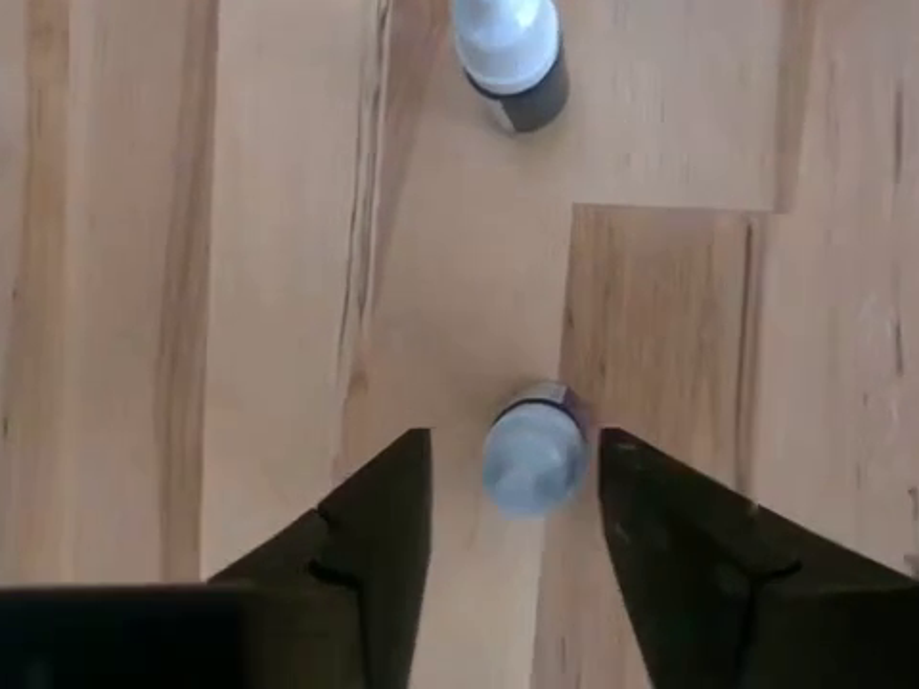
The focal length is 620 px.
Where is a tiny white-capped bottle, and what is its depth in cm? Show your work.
Pixel: (535, 469)
Edges: (485, 449), (588, 449)
Apparent size = 588 - 485 = 103 px
Actual size ≈ 1.8 cm
Distance from the camera = focal length × actual size / apparent size = 620 × 1.8 / 103 = 10.8 cm
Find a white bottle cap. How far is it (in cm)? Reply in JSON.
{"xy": [496, 64], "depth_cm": 10.0}
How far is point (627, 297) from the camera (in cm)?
13.1
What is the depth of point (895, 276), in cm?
11.9
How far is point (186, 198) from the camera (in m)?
0.153
